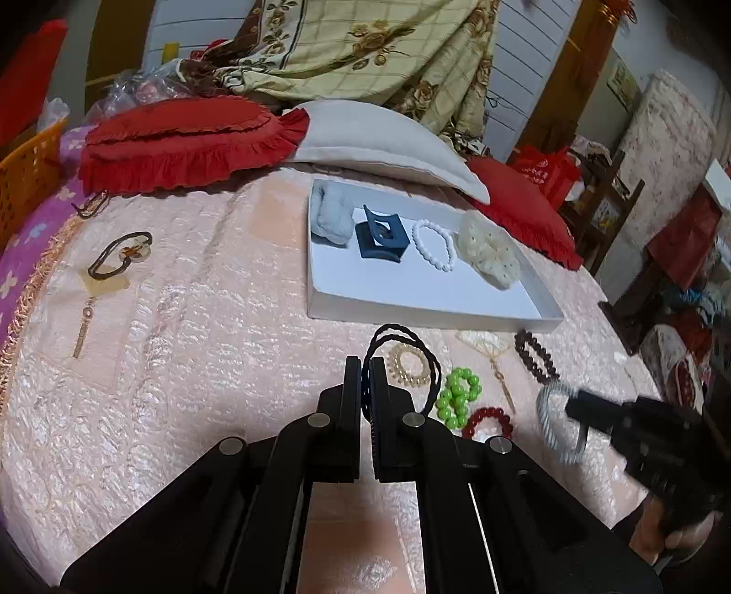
The blue scrunchie located at (x=330, y=220) closer than the cream scrunchie located at (x=490, y=248)? Answer yes or no.
yes
how far away is the fan pendant located at (x=486, y=344) from the camera in this shot
Use inches.
10.8
How much extra distance from the camera does point (x=388, y=134) have compared with point (x=421, y=273) (inches)?
4.2
Identify whichever of point (x=353, y=147) and point (x=452, y=347) lies farther from the camera.
point (x=353, y=147)
